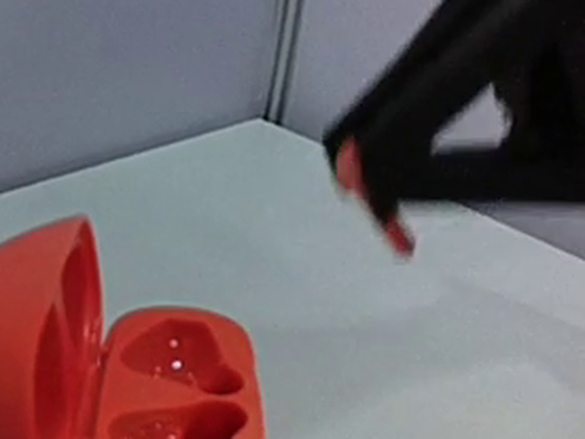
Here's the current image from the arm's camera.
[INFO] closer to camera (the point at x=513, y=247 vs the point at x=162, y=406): The point at x=162, y=406
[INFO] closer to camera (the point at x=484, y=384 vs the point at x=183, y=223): The point at x=484, y=384
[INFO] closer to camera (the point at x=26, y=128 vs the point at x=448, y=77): The point at x=448, y=77
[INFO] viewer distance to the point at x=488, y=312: 70.3 centimetres
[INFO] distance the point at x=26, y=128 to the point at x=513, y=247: 57.5 centimetres
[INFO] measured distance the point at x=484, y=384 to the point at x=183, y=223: 34.1 centimetres
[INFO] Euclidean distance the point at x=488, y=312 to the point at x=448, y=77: 59.4 centimetres
